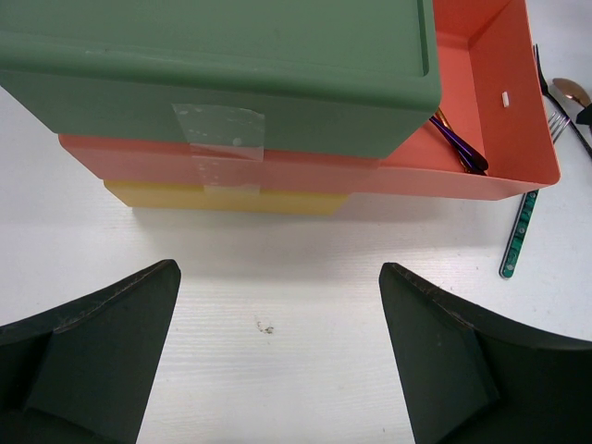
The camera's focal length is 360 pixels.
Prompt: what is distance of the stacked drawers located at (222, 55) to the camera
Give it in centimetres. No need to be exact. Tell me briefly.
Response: I'd say 15 centimeters.

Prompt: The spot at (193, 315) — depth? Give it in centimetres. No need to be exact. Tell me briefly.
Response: It's roughly 33 centimeters from the lens.

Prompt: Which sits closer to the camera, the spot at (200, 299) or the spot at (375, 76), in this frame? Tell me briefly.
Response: The spot at (375, 76) is closer.

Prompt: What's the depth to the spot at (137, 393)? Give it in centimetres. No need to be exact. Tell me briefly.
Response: Somewhere near 11 centimeters.

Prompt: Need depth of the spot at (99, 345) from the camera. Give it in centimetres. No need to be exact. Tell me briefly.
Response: Somewhere near 9 centimeters.

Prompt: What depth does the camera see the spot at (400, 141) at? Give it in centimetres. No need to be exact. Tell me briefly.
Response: Maybe 20 centimeters.

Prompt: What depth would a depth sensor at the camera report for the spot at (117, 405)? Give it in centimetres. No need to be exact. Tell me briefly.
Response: Looks like 10 centimeters.

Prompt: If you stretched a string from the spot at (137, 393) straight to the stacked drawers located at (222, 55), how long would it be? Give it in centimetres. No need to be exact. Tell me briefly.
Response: It's about 13 centimeters.

